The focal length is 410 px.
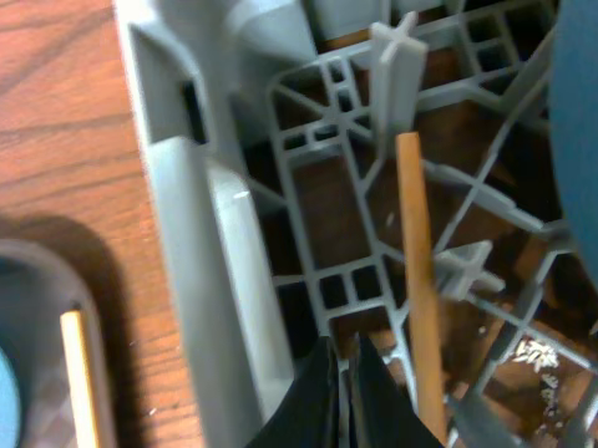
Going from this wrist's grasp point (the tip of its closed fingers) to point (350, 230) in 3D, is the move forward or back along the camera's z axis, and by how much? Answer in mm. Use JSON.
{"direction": "forward", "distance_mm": 77}

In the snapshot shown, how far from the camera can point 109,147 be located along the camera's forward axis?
0.203 meters

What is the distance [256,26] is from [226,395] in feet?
0.387

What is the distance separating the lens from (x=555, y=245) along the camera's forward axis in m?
0.142

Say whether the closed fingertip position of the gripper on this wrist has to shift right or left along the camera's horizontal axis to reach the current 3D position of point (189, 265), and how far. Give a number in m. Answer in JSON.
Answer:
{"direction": "left", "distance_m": 0.030}

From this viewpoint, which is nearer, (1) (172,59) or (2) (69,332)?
(1) (172,59)

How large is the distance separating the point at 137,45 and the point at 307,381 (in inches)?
3.16

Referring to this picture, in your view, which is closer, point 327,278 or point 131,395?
point 327,278

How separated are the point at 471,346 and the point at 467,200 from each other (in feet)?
0.202

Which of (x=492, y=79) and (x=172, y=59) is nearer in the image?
(x=172, y=59)

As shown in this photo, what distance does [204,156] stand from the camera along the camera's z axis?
95 millimetres

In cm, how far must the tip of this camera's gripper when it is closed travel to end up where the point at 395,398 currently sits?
3.4

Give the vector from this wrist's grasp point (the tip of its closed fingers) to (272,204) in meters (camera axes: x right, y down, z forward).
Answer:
(-0.018, -0.042, 0.063)

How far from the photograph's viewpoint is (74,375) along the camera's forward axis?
0.182 metres

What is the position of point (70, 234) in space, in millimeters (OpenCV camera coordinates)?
(-108, 5, 201)

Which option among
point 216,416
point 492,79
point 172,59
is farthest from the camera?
point 492,79

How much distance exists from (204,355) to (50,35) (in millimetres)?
215

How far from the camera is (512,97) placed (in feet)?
0.479

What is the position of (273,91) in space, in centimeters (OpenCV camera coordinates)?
(-1.0, -5.6, 17.1)

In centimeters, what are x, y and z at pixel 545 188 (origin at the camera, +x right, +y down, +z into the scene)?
(10.3, -1.5, 16.0)

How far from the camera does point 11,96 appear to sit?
0.218 m

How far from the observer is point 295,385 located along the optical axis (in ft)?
0.226

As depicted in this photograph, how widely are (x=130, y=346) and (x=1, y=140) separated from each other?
0.410 feet

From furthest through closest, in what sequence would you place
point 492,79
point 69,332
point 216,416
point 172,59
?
point 69,332 > point 492,79 > point 172,59 > point 216,416

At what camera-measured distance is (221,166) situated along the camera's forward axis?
105mm

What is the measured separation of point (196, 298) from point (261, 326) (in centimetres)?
3.5

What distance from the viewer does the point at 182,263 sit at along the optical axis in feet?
0.271
